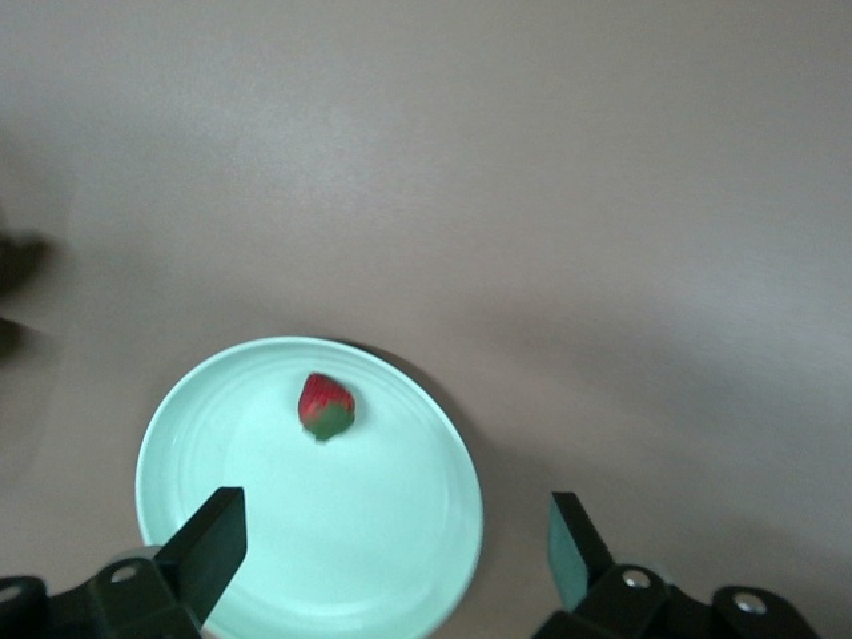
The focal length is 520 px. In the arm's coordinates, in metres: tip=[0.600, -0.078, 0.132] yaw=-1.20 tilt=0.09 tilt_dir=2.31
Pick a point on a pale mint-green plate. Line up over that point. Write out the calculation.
Pale mint-green plate: pixel (401, 587)
Going straight down, the gripper lands at: (428, 415)
Gap right in the image ≈ -0.020 m
Gap up in the image ≈ -0.111 m
Image right, in the arm's axes = (cos(yaw), sin(yaw)) = (cos(-1.20), sin(-1.20)) = (0.362, -0.932)
Image up, in the arm's axes = (-sin(yaw), cos(yaw)) = (0.932, 0.362)
Move = gap right × image right + gap up × image up = -0.020 × (0.362, -0.932) + (-0.111) × (0.932, 0.362) = (-0.111, -0.022) m
New position = tip + move = (0.600, -0.078) + (-0.111, -0.022) = (0.489, -0.100) m
Distance to move = √((-0.111)² + (-0.022)²) = 0.113 m
Already lined up (within 0.02 m)? 0.113 ≥ 0.02, so no
